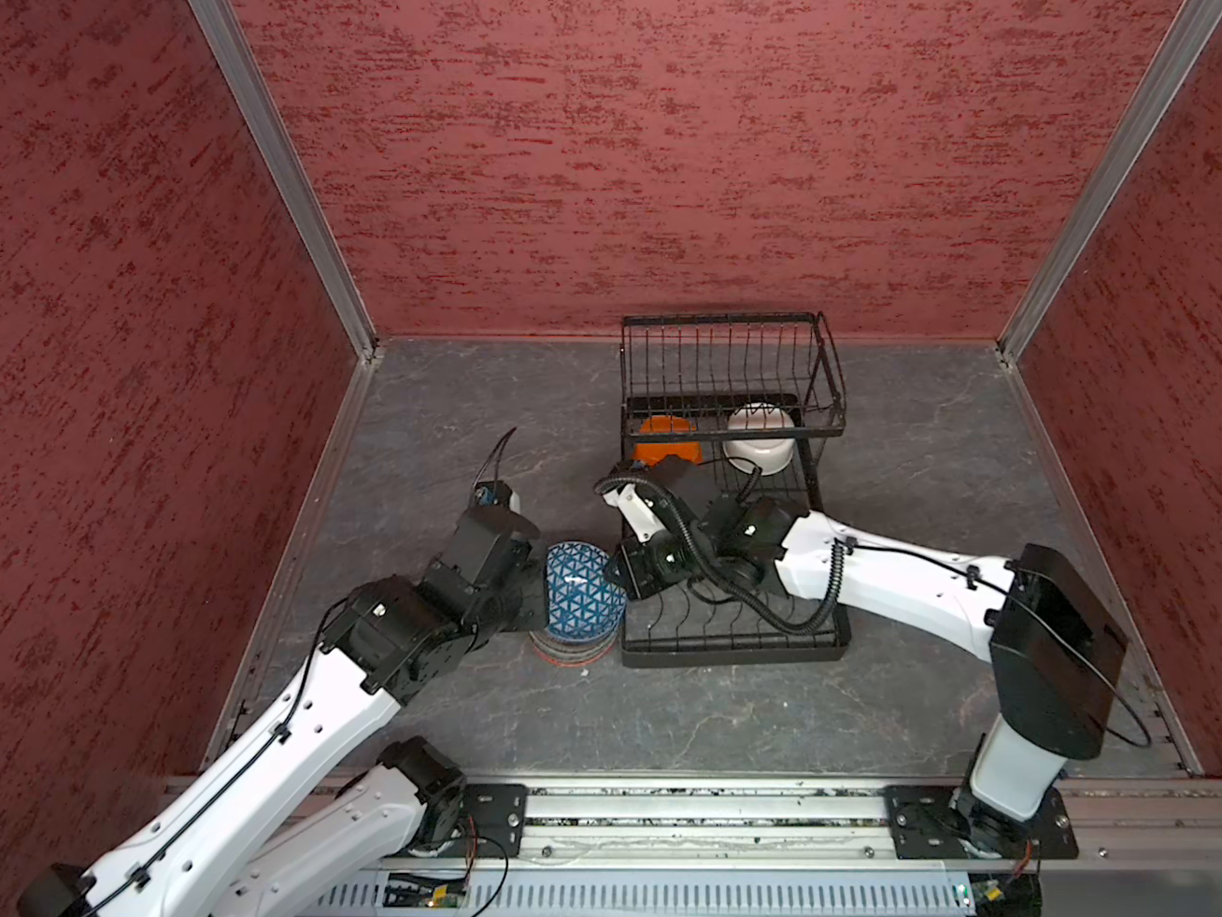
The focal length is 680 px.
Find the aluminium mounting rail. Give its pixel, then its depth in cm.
(571, 823), 76.3 cm
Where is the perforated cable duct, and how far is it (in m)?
(940, 891), 0.717 m
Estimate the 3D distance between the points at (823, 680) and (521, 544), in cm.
49.2
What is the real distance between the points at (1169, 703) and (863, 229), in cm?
78.1
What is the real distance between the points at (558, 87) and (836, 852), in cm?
99.0
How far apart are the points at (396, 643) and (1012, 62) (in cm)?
98.7
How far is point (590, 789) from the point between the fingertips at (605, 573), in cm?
24.6
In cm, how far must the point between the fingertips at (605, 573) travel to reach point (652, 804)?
26.2
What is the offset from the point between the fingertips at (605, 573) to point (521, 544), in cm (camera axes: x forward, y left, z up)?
-24.4, 5.1, 8.5
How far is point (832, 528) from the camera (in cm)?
57.9
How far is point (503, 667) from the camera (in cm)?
86.5
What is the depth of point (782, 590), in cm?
60.3
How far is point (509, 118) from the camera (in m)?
0.945
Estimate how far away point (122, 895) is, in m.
0.391
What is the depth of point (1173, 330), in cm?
89.1
